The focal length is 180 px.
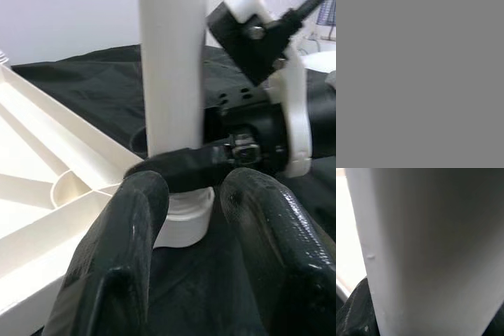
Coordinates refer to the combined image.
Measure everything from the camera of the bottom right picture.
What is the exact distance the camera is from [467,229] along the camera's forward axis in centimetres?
4.7

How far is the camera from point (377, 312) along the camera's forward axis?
0.06 metres

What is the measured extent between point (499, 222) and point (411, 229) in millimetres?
22

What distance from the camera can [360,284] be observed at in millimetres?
69

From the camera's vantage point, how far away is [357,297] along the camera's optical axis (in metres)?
0.06

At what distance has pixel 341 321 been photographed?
0.184 ft

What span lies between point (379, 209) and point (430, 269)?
23mm

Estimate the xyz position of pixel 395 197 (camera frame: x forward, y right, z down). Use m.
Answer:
(0.046, -0.006, -0.014)

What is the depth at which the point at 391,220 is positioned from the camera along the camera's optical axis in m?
0.05

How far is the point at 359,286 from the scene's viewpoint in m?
0.07

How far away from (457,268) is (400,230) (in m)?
0.02

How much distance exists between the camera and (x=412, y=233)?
0.05 m

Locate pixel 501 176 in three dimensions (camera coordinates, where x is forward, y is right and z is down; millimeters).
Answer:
(41, 17, -16)
